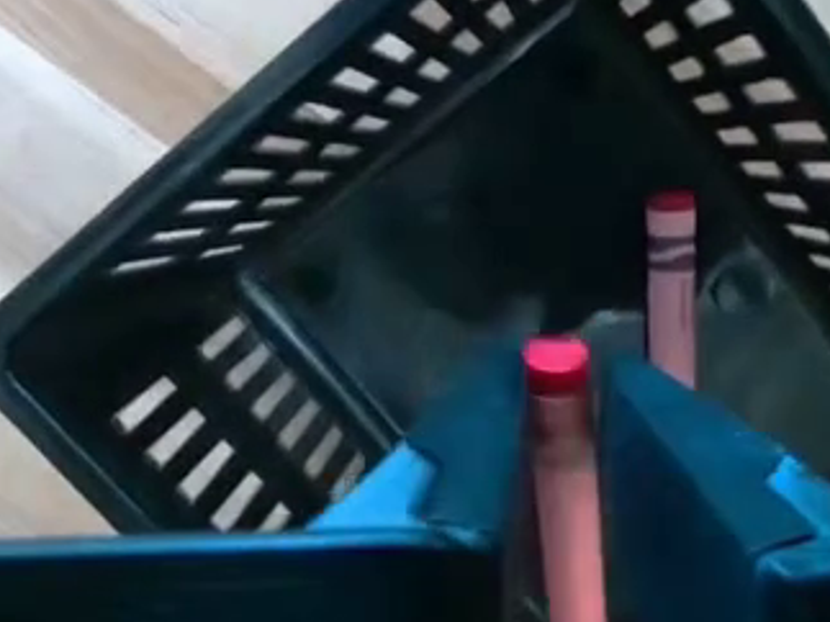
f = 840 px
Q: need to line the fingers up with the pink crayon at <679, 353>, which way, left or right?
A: right
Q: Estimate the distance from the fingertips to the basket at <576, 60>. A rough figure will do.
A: 7cm
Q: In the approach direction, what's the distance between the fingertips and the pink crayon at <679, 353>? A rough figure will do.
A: 4cm
